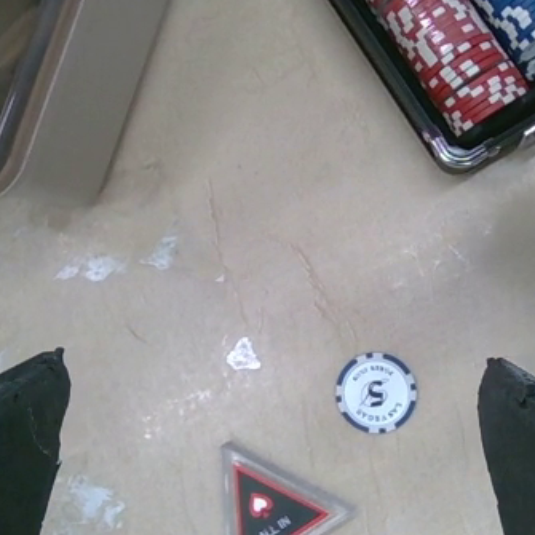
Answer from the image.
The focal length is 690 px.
Measured across, the white-and-dark chip @ (377,387) comes to 4.0 centimeters.
The z-distance from the camera to the white-and-dark chip @ (377,387) is 34.4 centimeters.
